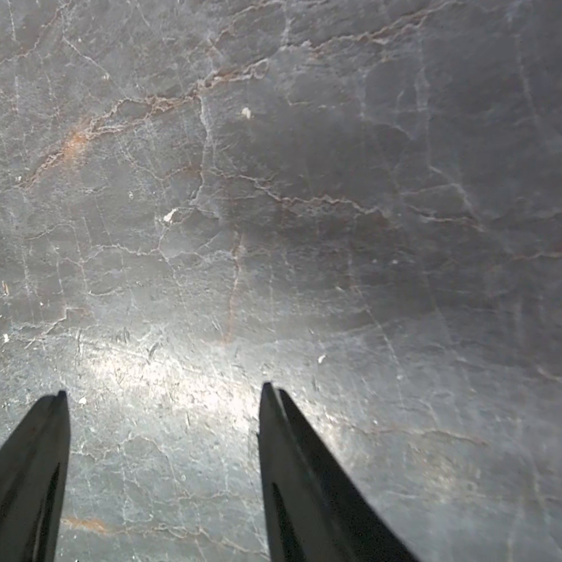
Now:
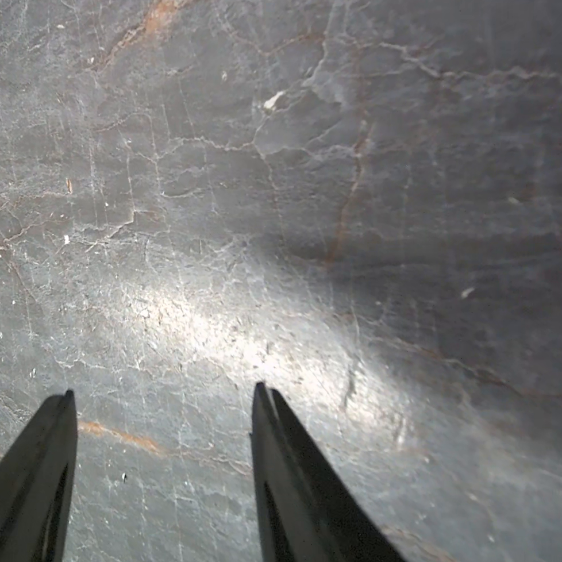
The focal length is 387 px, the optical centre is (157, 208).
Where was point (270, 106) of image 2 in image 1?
[168, 219]
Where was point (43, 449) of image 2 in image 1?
on the gripper
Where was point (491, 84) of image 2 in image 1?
[313, 206]
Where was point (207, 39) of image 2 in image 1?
[114, 166]
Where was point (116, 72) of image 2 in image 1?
[41, 189]
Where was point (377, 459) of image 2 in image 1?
hidden
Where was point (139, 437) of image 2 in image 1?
[87, 520]
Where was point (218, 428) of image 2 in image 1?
[156, 499]
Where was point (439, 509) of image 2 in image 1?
hidden
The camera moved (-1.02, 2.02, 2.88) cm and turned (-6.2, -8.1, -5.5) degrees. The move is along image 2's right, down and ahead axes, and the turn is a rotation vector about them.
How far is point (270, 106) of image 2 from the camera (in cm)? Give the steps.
In image 1: (168, 219)
Lens distortion: small, but non-square pixels can throw off triangulation
Depth ≈ 12.7 cm
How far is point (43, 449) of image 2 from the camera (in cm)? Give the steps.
In image 1: it moves with the camera, so can't triangulate
Depth ≈ 7.5 cm
